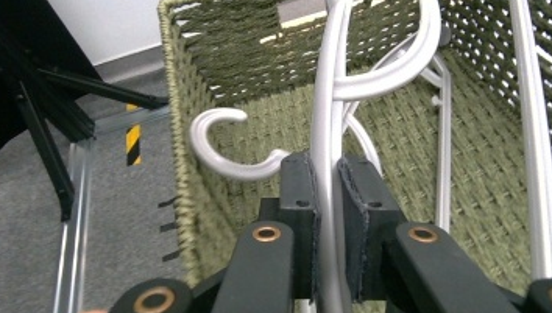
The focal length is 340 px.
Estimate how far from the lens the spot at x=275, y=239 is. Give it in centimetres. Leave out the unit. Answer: 7.1
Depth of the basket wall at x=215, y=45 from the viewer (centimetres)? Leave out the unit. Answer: 30.0
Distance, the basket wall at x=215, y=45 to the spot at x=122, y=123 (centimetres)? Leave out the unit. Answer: 113.6
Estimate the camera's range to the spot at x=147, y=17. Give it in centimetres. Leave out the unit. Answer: 128.6
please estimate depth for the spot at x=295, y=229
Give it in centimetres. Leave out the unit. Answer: 8.0
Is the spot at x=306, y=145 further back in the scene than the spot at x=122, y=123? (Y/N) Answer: N
